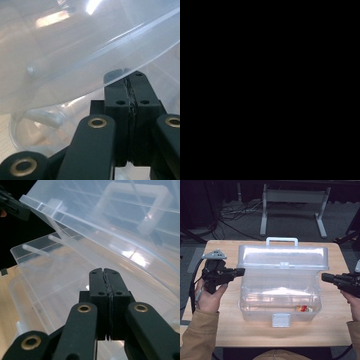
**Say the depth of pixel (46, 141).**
roughly 31.8 centimeters

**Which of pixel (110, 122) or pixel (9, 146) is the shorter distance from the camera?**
pixel (110, 122)

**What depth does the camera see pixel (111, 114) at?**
roughly 8.5 centimeters

